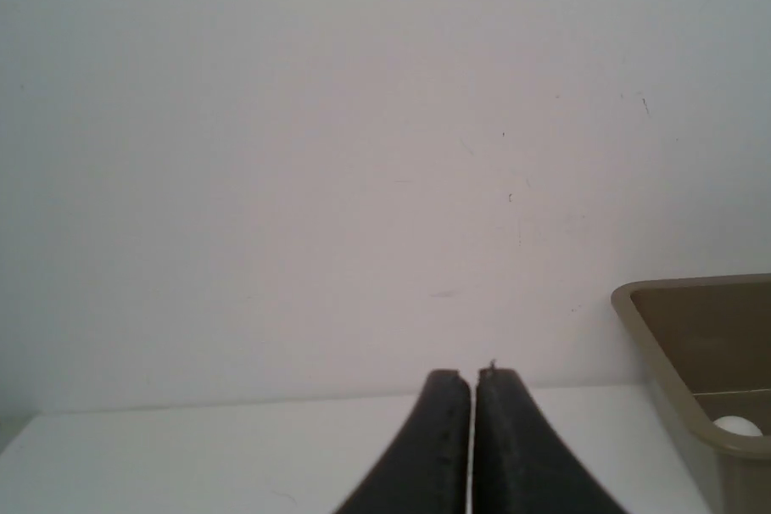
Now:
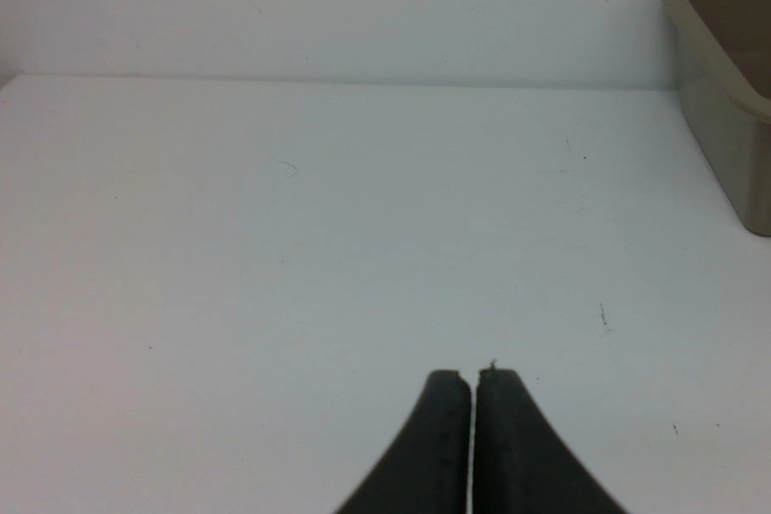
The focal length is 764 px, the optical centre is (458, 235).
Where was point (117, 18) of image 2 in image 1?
[131, 358]
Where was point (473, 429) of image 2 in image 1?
on the gripper
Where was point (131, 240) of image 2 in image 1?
out of view
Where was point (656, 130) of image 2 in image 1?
[633, 428]
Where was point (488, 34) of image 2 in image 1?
[469, 345]
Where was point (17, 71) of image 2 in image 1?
[33, 412]
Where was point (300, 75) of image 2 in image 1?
[298, 394]
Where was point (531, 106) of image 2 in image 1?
hidden
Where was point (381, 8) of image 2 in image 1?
[371, 331]
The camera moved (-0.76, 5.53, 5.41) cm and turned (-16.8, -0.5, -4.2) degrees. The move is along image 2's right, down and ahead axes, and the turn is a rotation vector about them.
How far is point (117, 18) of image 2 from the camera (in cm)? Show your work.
Same point in image 1: (131, 358)
Lens distortion: small
Corrected for the turn = (131, 358) rotated by (16.8, 0.5, 4.2) degrees = (139, 108)
Shift in y = 108 - 18 = 90 px
Pixels from centre = 108 - 235 = -127 px
Depth = (focal length × move down - pixels from centre × move ahead) / shift = (764 × 5.53 - (-127) × 5.41) / 90 = (4224.92 - (-687.07)) / 90 = 4911.99 / 90 = 54.6 cm
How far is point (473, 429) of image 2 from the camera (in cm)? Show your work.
Same point in image 1: it moves with the camera, so can't triangulate
Depth by eye ≈ 10.0 cm
